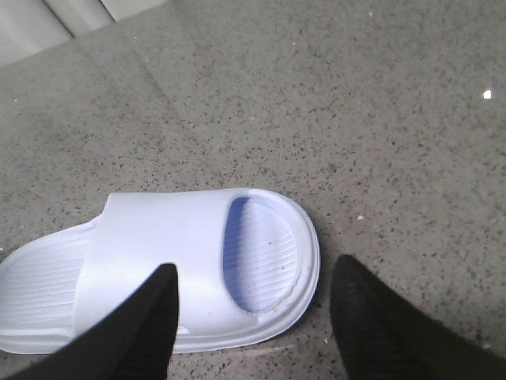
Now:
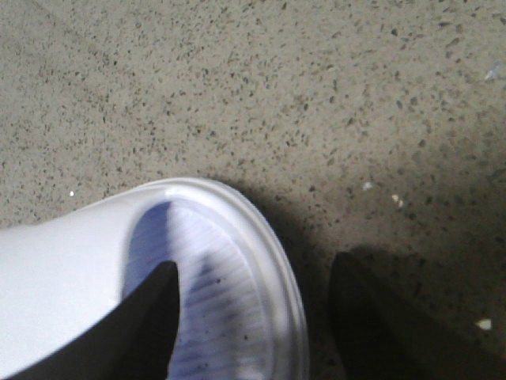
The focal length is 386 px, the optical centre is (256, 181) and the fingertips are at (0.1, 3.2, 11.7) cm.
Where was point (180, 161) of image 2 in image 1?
[249, 185]
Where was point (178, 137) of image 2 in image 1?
[251, 172]
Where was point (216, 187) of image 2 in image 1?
[279, 194]
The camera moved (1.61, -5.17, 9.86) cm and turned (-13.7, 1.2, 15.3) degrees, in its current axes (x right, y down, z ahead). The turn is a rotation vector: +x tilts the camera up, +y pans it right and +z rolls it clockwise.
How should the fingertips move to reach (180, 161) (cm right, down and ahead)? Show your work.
In image 1: (249, 185)
Lens distortion: small
Corrected for the turn = (249, 185) rotated by (13.7, -1.2, -15.3) degrees = (229, 95)
Shift in y = 95 − 161 = -66 px
Pixels from centre = 95 − 181 = -86 px
Depth = (focal length × move down − pixels from centre × move ahead) ÷ shift = (386 × (-5.17) − (-86) × 9.86) ÷ (-66) = (-1995.62 − (-847.96)) ÷ (-66) = -1147.66 ÷ (-66) = 17.4 cm
Right of the camera = (x − centre x) × depth ÷ focal length = (180 − 256) × 17.4 ÷ 386 = -3.4 cm
Down from the camera = (y − centre y) × depth ÷ focal length = (161 − 181) × 17.4 ÷ 386 = -0.9 cm
From the fingertips = (right, down, depth) − fingertips = (-3.4, -0.9, 17.4) − (0.1, 3.2, 11.7) = (-3.5, -4.1, 5.7) cm
Would the fingertips close on that exact spot? no
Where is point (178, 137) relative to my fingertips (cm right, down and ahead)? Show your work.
In image 1: (251, 172)
Lens distortion: small
Corrected for the turn = (251, 172) rotated by (13.7, -1.2, -15.3) degrees = (228, 81)
Shift in y = 81 − 137 = -56 px
Pixels from centre = 81 − 181 = -100 px
Depth = (focal length × move down − pixels from centre × move ahead) ÷ shift = (386 × (-5.17) − (-100) × 9.86) ÷ (-56) = (-1995.62 − (-986)) ÷ (-56) = -1009.62 ÷ (-56) = 18.0 cm
Right of the camera = (x − centre x) × depth ÷ focal length = (178 − 256) × 18.0 ÷ 386 = -3.6 cm
Down from the camera = (y − centre y) × depth ÷ focal length = (137 − 181) × 18.0 ÷ 386 = -2.1 cm
From the fingertips = (right, down, depth) − fingertips = (-3.6, -2.1, 18.0) − (0.1, 3.2, 11.7) = (-3.7, -5.3, 6.3) cm
Would the fingertips close on that exact spot? no
